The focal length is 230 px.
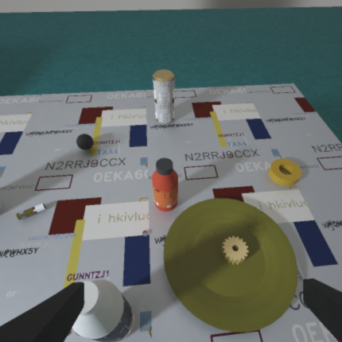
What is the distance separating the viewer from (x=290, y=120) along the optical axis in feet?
2.184

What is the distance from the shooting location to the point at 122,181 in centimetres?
52.8

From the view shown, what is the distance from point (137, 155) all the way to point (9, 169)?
0.297 meters

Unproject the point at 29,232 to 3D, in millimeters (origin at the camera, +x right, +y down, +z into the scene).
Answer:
(-272, 118, 449)

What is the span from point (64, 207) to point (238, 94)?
24.04 inches

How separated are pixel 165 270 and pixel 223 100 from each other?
55.2 cm

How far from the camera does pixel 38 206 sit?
470mm

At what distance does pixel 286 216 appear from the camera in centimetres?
46.4

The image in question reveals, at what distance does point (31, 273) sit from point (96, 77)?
2.565m

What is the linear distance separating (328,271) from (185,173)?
0.329 m

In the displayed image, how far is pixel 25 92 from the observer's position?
2393 millimetres

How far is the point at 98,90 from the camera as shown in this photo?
7.899 ft

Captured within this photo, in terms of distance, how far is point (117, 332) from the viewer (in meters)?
0.285

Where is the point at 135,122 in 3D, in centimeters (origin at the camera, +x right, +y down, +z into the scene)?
(-10.1, -13.9, 66.5)

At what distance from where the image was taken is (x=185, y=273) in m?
0.385

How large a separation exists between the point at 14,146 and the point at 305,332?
72.6 centimetres

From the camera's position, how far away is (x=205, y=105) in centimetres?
71.3

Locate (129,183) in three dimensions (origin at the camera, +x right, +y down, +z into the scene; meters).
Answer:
(-0.092, 0.028, 0.523)
